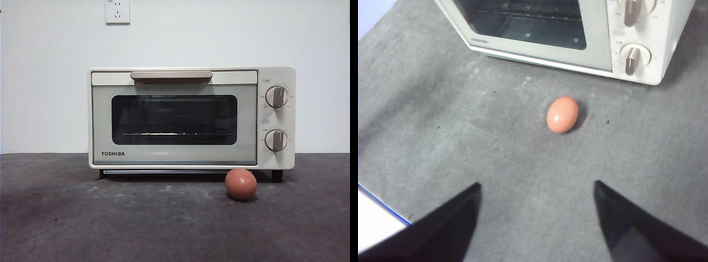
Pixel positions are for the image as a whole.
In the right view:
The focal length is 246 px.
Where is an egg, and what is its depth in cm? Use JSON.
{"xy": [563, 113], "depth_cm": 34.4}
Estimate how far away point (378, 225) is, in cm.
39.1
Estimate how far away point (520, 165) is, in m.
0.366
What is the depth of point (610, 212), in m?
0.099
